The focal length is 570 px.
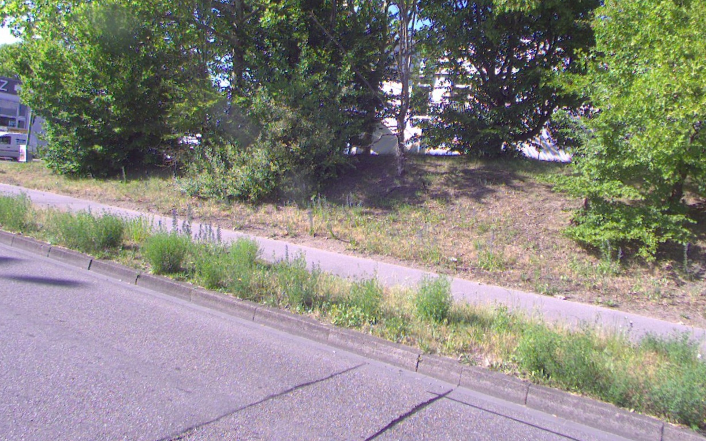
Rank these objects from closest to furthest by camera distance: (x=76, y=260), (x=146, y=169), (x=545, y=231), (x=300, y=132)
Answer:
(x=76, y=260) < (x=545, y=231) < (x=300, y=132) < (x=146, y=169)

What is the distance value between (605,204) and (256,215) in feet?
24.1

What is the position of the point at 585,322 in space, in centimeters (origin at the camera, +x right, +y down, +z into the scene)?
(292, 123, 716)

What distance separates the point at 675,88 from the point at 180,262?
7999mm

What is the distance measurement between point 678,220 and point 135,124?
1501cm

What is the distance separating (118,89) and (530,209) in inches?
456

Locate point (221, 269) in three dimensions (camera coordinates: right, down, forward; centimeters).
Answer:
(-157, 56, 685)

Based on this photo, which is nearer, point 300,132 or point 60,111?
point 300,132

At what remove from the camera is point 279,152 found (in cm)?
1361

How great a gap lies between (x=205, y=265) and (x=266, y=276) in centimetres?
79

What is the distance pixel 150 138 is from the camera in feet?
60.1

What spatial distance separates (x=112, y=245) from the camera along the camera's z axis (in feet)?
28.2

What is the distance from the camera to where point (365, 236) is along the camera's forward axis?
1147cm

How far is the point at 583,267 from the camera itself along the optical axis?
965 centimetres

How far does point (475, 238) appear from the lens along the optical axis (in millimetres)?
11110

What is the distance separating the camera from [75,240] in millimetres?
8455

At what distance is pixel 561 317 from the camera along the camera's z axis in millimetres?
7244

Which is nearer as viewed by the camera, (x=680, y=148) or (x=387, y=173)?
(x=680, y=148)

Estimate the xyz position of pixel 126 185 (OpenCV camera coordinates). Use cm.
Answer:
(-633, -96, 1603)

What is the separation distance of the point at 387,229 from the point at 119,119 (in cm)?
941

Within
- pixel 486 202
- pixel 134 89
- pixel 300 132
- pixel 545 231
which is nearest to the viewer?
pixel 545 231

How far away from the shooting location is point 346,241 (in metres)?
11.3
